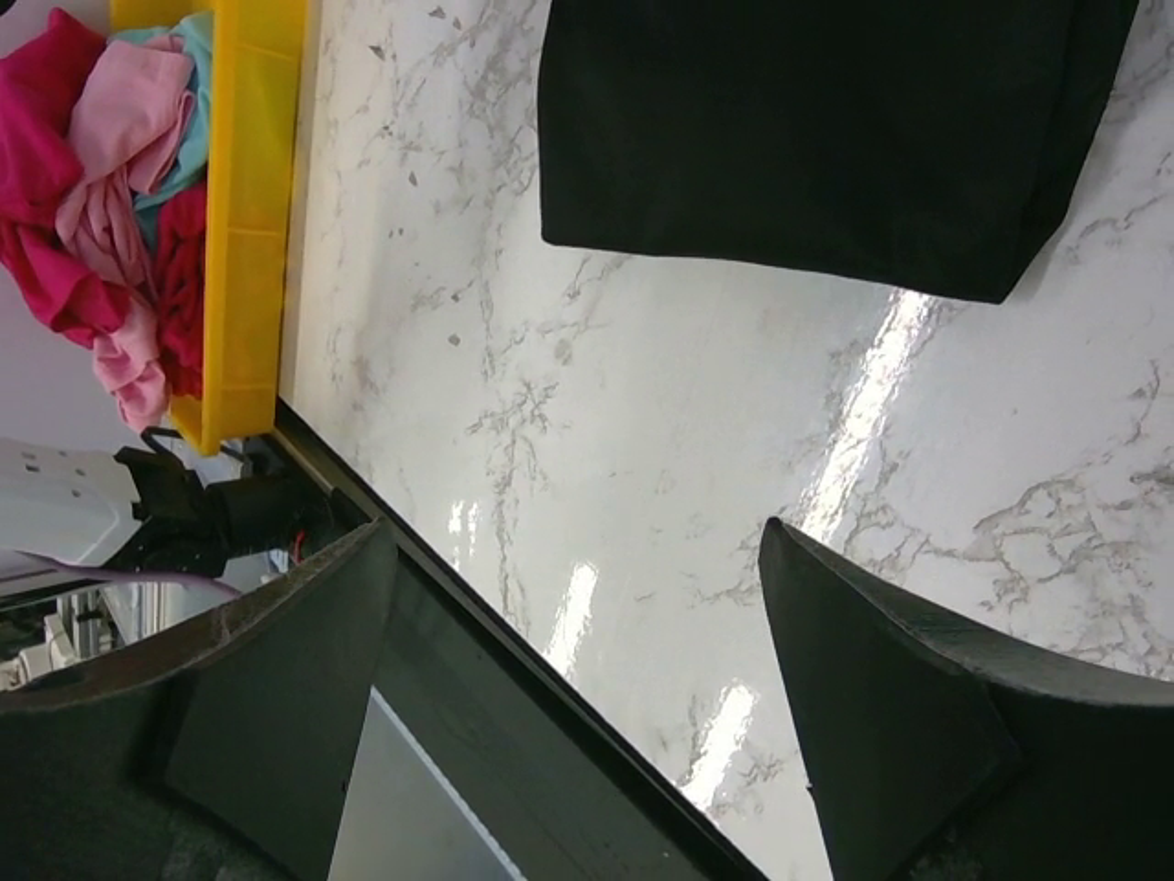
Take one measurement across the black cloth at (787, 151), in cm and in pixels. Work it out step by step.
Actual span ≈ 20.1 cm
Edges: (540, 151), (1086, 151)
Span in the image = 1086 - 540 = 546 px
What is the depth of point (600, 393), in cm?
35.2
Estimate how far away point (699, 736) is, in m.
0.334
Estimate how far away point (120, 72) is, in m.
0.535
